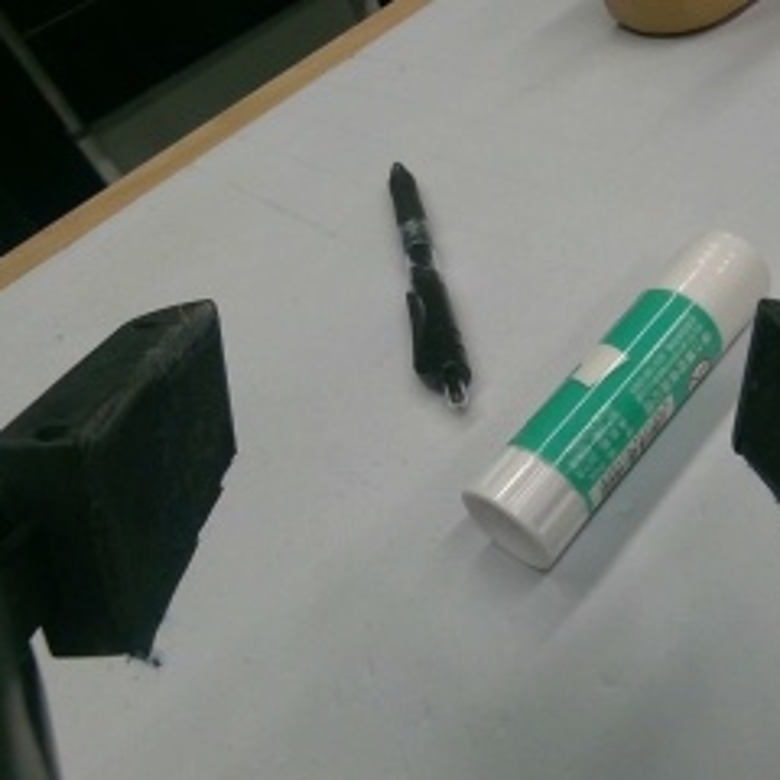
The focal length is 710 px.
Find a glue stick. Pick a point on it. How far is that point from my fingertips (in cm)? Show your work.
Where the fingertips would meet: at (480, 360), depth ≈ 10.8 cm
Glue stick: at (615, 398), depth ≈ 16.1 cm
Ahead = object depth − fingertip depth = 16.1 − 10.8 = 5.3 cm
Right of the fingertips ≈ 3.3 cm
Down from the fingertips ≈ 0.6 cm
Distance = √(ahead² + right² + down²) = √(5.3² + 3.3² + 0.6²) = 6.3 cm
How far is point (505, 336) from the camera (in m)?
0.22
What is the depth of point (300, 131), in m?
0.38
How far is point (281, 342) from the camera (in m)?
0.25
